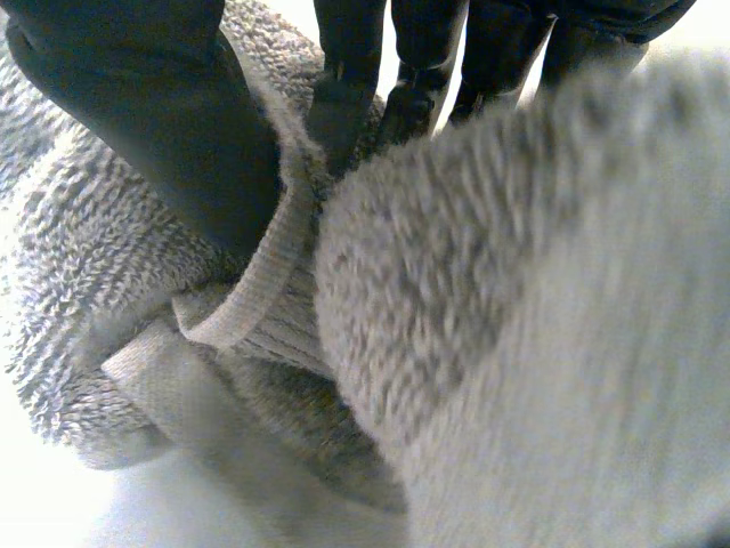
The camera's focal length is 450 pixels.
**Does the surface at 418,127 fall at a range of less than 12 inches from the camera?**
Yep.

